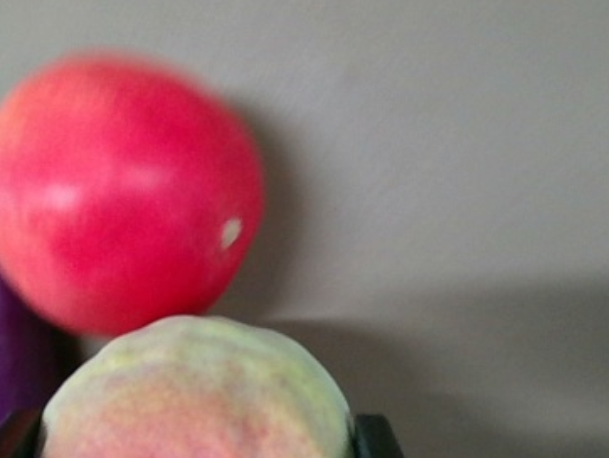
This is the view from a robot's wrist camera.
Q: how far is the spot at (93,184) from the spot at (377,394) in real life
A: 109 millimeters or so.
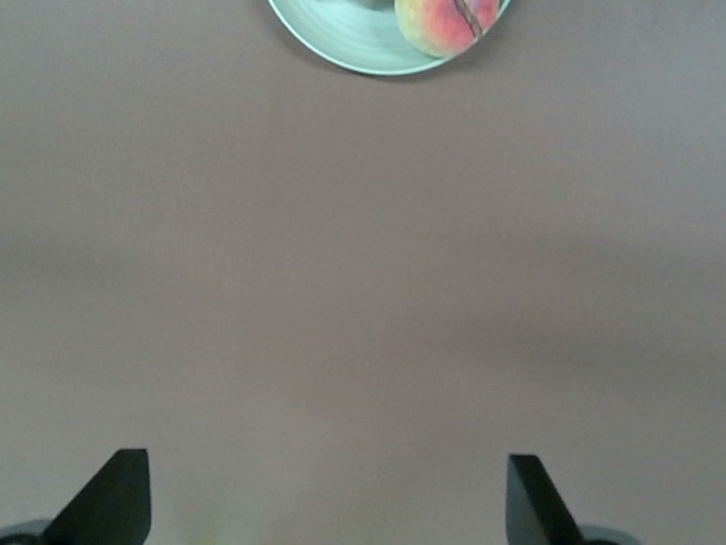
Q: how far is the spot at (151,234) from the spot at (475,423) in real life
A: 379 millimeters or so.
